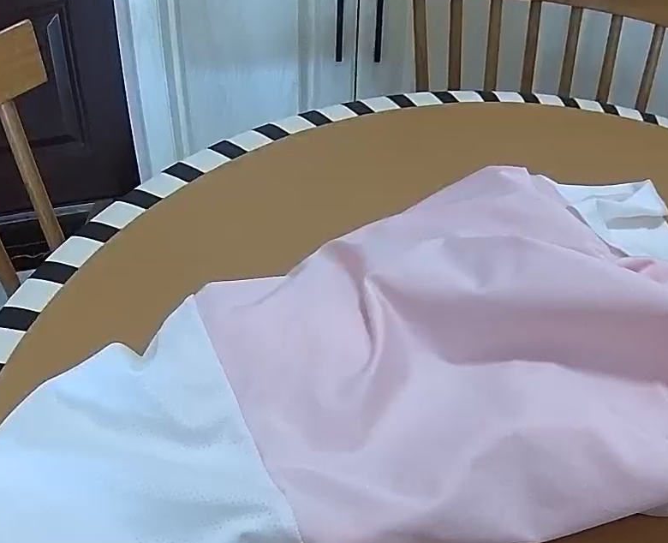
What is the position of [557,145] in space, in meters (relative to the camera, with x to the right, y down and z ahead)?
(0.189, -0.117, 0.530)

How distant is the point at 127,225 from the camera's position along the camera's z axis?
42.4 cm

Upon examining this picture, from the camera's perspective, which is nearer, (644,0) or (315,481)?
(315,481)

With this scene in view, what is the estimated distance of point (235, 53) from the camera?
1.164m

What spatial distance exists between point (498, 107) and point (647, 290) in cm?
34.8

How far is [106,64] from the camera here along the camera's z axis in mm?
1540

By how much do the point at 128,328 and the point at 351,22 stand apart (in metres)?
0.957

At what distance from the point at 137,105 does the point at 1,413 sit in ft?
3.328

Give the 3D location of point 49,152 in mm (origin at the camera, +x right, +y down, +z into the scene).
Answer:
(-804, -372, 1690)

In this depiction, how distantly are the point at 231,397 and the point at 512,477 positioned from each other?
131 mm

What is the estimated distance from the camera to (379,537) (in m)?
0.230

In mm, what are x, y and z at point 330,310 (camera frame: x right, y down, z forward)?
(-2, 20, 335)

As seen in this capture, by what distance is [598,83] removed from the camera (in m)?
0.860

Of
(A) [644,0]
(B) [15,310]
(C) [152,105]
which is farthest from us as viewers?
(C) [152,105]

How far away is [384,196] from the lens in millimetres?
448

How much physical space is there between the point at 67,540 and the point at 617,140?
0.544 m

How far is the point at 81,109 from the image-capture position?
1.616 metres

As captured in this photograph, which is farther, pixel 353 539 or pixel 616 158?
pixel 616 158

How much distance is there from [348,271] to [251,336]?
0.241 ft

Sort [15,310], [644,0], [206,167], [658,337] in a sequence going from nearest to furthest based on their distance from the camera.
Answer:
1. [658,337]
2. [15,310]
3. [206,167]
4. [644,0]

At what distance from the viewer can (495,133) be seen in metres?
0.540

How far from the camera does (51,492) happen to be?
10.05 inches

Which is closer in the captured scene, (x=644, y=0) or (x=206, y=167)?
(x=206, y=167)
